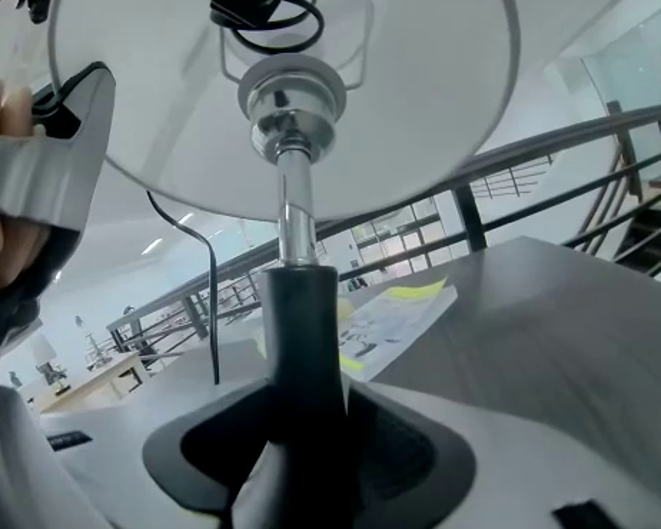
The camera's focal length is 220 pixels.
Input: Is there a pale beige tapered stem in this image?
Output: no
Input: How far back from the lens is the spot at pixel [477, 405]?
Output: 0.181 m
